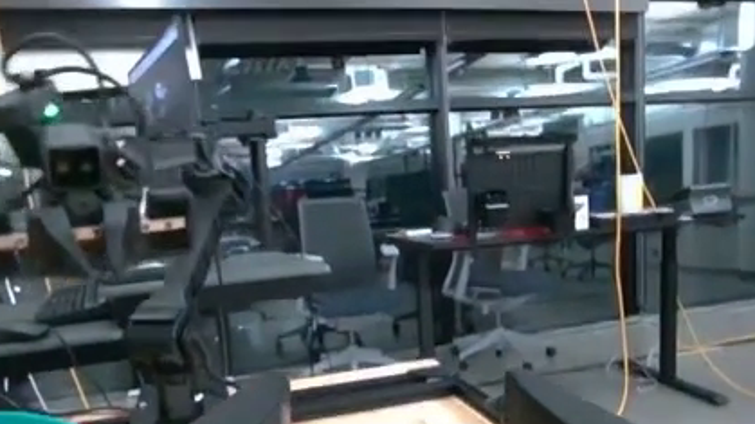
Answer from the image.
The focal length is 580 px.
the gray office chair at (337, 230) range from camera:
329.9 centimetres
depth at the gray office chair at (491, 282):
344.5 centimetres
